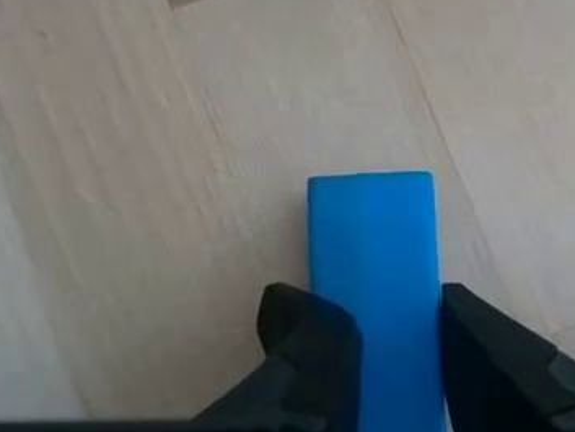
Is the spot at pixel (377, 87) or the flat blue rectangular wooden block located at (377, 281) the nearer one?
The flat blue rectangular wooden block located at (377, 281).
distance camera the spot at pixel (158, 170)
122 millimeters.
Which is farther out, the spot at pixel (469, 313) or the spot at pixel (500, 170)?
The spot at pixel (500, 170).
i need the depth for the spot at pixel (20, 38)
127 millimeters.
